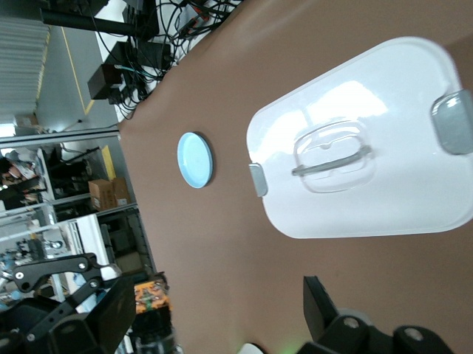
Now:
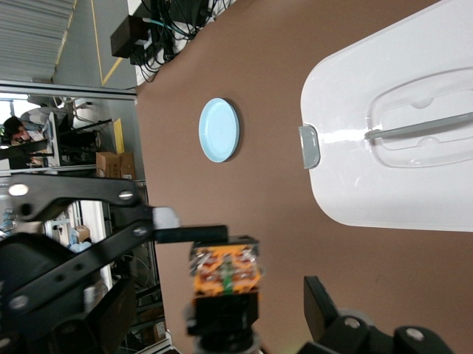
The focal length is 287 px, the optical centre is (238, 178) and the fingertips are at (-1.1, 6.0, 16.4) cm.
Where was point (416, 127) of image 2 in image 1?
[324, 166]
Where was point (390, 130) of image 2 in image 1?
[308, 168]
